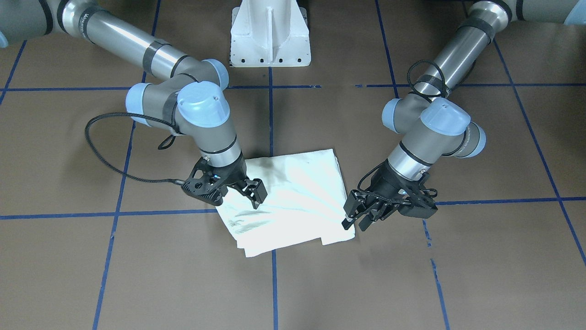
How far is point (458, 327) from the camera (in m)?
0.734
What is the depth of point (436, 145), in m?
0.565
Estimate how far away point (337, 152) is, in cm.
91.2
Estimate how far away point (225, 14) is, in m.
1.118
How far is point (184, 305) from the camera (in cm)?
72.8
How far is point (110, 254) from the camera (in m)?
0.769
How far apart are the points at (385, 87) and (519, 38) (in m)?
0.565
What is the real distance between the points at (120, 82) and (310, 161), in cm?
64.0
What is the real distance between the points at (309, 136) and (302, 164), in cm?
11.3
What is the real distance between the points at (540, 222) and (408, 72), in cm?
57.3
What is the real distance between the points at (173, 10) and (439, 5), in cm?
98.1
